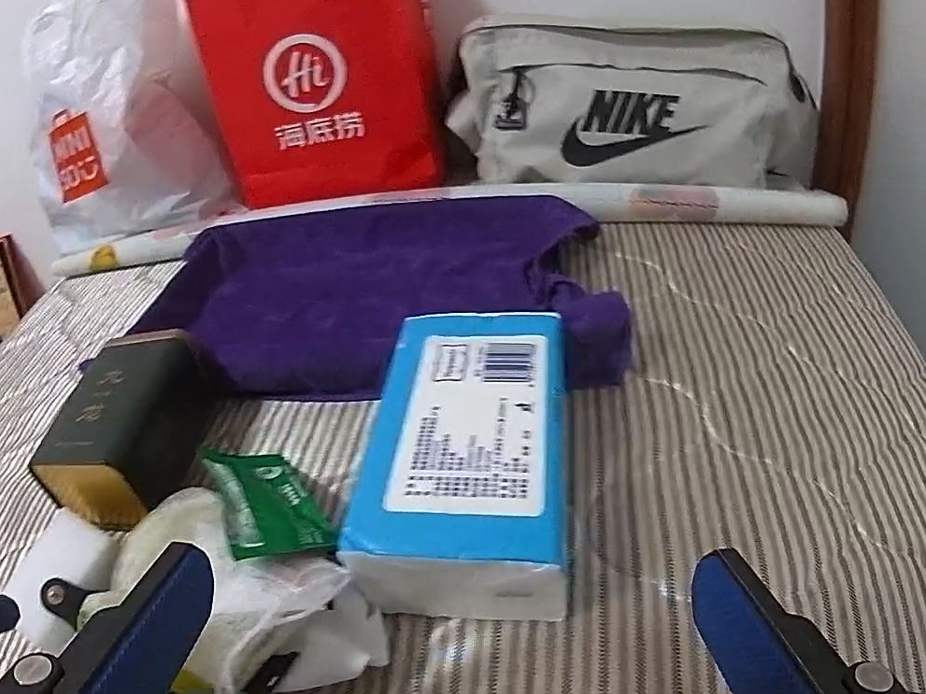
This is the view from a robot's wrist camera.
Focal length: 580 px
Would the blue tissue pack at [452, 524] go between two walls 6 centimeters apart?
No.

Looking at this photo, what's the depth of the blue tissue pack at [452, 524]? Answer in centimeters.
Looks like 22.0 centimeters.

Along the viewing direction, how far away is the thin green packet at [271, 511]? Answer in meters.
0.264 meters, roughly.

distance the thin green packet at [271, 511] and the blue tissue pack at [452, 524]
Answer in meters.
It's about 0.098 meters.

